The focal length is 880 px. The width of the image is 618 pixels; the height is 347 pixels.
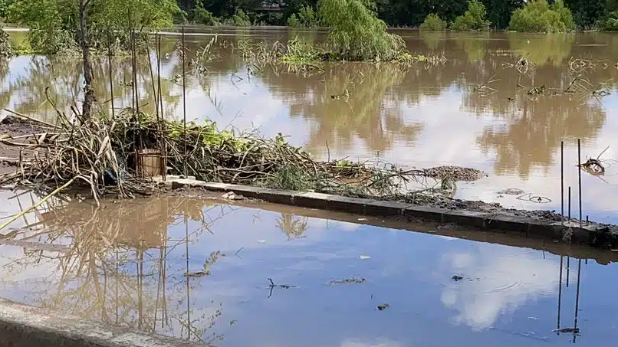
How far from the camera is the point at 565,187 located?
9704 millimetres

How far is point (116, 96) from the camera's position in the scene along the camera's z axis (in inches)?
809

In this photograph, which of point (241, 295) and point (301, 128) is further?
point (301, 128)

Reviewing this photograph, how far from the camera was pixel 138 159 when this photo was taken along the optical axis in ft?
31.1

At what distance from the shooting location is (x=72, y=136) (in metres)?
9.31

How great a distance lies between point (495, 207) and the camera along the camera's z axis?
7.99 meters

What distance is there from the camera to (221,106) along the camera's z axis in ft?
61.4

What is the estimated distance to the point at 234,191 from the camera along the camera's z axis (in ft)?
29.7

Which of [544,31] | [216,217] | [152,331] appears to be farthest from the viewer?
[544,31]

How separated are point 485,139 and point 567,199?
415cm

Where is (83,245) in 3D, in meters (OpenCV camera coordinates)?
(-1.81, 0.58, 7.39)

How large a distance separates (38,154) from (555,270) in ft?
19.7

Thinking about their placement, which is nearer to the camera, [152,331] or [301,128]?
[152,331]

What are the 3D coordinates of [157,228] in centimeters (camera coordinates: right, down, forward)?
(-131, 48, 790)

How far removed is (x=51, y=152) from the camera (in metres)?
9.64

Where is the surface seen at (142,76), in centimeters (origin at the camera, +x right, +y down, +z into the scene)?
(-453, -266, 2483)

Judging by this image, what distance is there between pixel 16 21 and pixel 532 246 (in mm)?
23702

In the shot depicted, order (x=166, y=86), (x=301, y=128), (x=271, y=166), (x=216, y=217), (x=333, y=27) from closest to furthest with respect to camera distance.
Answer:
(x=216, y=217) → (x=271, y=166) → (x=301, y=128) → (x=166, y=86) → (x=333, y=27)

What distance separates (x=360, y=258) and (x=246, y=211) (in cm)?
206

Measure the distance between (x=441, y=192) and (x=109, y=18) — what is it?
1248 cm

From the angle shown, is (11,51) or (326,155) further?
(11,51)

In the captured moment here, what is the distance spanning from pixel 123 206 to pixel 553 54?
2866cm

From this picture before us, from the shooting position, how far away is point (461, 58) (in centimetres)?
3221
